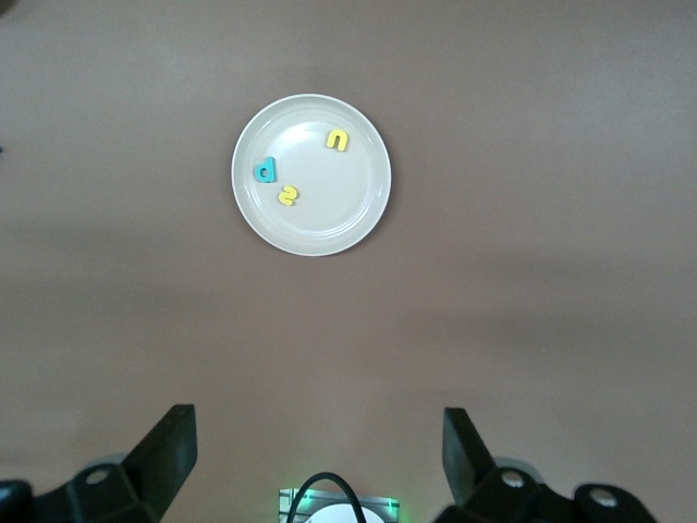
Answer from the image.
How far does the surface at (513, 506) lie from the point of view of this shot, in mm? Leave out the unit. 95
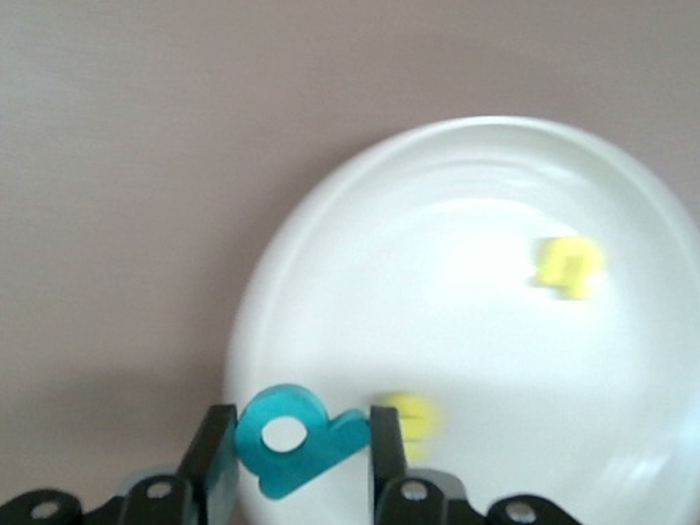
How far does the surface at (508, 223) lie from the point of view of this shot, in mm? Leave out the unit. 250
